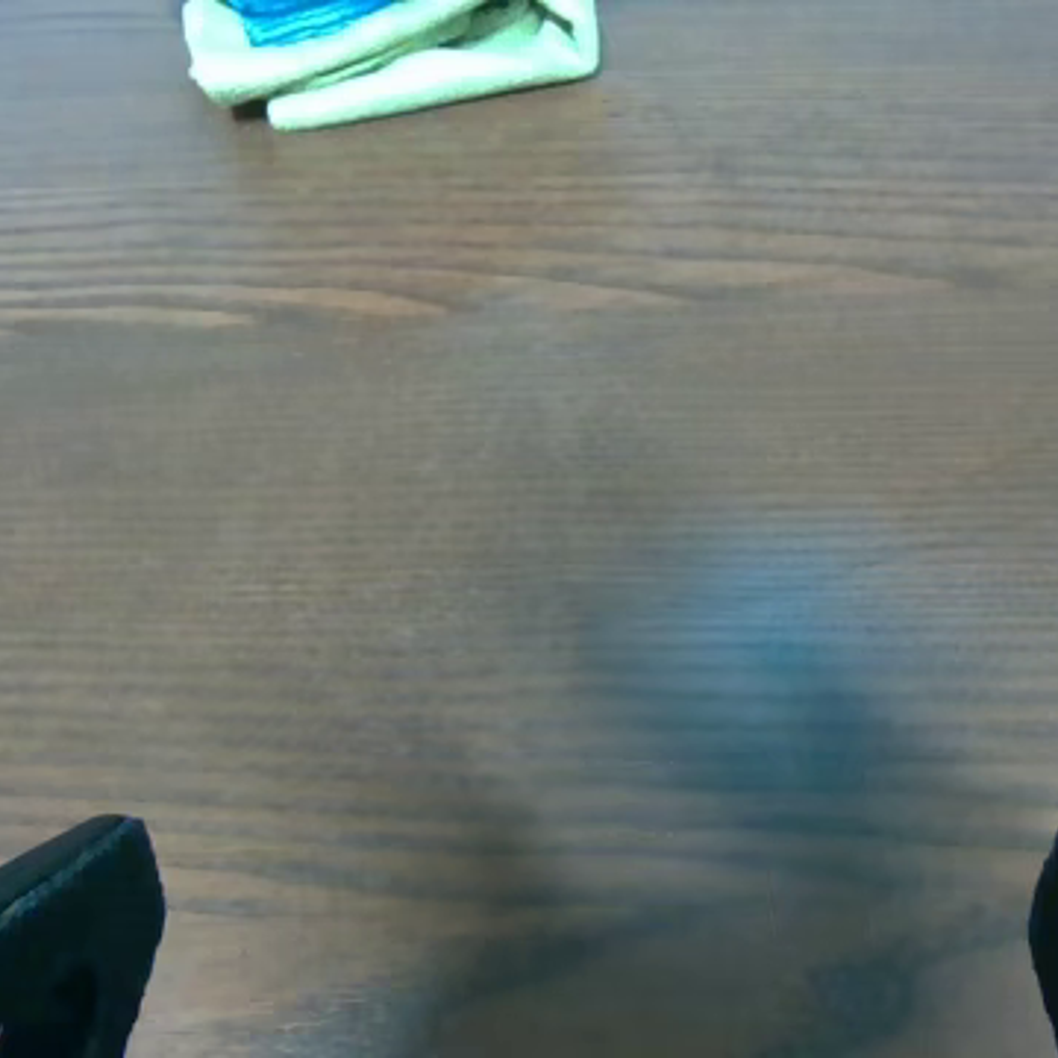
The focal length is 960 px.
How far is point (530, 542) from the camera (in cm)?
25.1
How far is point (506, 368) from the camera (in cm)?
28.8
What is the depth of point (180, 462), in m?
0.271
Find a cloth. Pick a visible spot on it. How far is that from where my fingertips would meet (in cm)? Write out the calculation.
Where the fingertips would meet: pixel (575, 868), depth: about 9.5 cm
Cloth: pixel (348, 60), depth: about 35.0 cm
Forward = object depth - fingertip depth = 35.0 - 9.5 = 25.5 cm
Right of the fingertips: about -8.6 cm
Down from the fingertips: about -20.7 cm
Straight-line distance = sqrt(forward^2 + right^2 + down^2) = sqrt(25.5^2 + (-8.6)^2 + (-20.7)^2) = 34.0 cm
